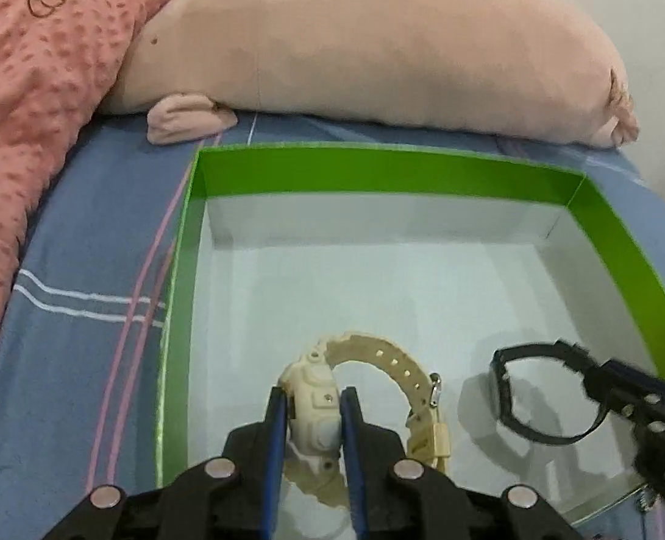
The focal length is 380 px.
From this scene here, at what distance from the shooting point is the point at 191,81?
305 millimetres

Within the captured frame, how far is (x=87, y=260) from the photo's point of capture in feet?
0.722

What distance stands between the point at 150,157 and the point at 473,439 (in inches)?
13.12

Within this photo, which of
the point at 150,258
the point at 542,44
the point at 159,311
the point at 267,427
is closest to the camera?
the point at 267,427

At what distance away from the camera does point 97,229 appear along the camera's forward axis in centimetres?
23.8

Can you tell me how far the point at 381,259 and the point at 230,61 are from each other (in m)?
0.232

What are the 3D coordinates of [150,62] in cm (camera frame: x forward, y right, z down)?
(29.4, -17.2, -20.8)

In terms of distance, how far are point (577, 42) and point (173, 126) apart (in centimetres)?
43.6

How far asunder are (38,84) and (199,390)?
0.281m

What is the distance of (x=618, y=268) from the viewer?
8.13 inches

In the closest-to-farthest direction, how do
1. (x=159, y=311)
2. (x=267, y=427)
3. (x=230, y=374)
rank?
(x=267, y=427)
(x=230, y=374)
(x=159, y=311)

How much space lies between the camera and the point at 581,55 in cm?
29.9

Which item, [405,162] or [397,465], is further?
[405,162]

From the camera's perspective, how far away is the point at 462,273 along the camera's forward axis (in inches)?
9.65

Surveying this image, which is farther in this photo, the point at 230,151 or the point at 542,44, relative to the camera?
the point at 542,44

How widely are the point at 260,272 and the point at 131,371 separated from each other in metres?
0.097

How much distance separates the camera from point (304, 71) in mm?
304

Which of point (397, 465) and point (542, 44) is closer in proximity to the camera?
point (397, 465)

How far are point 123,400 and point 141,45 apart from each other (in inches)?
13.01

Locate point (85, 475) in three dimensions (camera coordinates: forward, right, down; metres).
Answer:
(0.134, -0.121, 0.099)

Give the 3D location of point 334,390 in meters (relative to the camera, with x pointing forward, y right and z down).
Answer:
(0.114, 0.001, 0.038)

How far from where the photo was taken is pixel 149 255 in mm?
229

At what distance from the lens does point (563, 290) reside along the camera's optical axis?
24.8 cm
